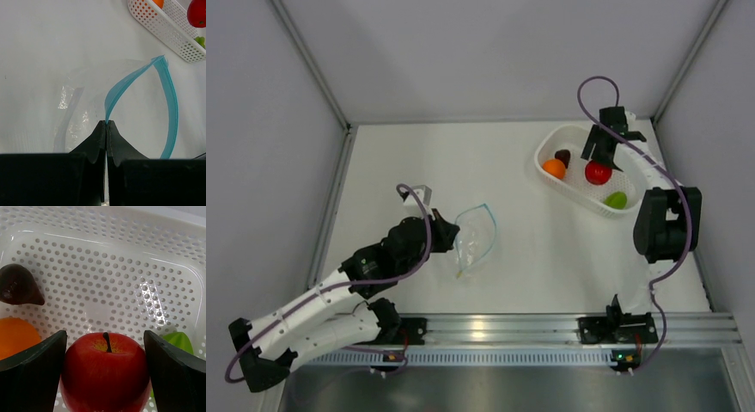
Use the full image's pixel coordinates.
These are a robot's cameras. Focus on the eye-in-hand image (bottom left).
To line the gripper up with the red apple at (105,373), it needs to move 1 mm to the right.
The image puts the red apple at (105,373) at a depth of 99 mm.
